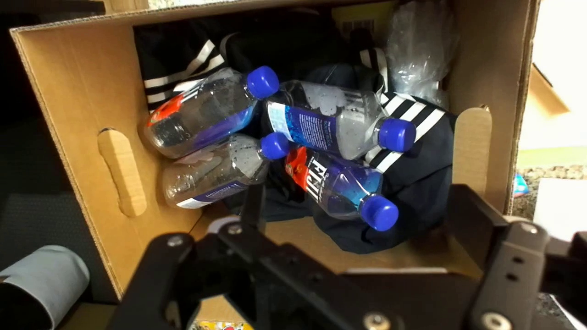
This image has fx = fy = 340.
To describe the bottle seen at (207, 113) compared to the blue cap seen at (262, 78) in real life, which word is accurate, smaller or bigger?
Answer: Bigger
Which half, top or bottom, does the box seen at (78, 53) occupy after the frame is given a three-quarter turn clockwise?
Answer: Bottom
